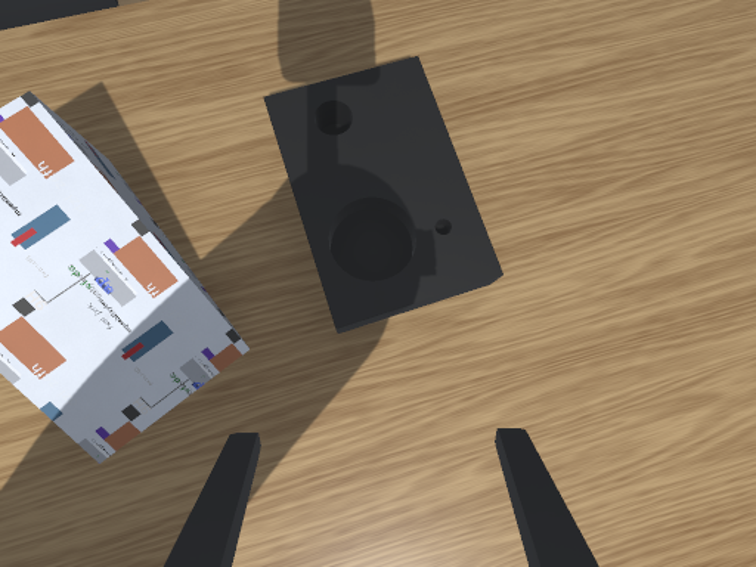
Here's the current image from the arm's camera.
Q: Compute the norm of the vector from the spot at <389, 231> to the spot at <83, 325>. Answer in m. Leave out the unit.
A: 0.160
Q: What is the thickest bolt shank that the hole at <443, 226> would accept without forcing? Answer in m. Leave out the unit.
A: 0.009
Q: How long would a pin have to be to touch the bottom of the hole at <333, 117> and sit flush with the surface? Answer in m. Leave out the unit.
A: 0.024
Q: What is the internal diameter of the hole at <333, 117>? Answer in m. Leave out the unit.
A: 0.021
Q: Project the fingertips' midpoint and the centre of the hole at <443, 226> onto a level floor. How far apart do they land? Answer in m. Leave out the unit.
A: 0.098
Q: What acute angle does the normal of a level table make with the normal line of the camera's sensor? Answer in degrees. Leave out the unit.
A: 12
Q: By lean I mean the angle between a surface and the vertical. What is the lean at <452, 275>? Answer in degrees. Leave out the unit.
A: 90
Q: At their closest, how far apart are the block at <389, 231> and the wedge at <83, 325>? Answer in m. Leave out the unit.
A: 0.047
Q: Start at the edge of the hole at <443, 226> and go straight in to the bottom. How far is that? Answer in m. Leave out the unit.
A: 0.009
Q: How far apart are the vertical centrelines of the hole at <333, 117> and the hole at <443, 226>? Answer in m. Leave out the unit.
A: 0.084
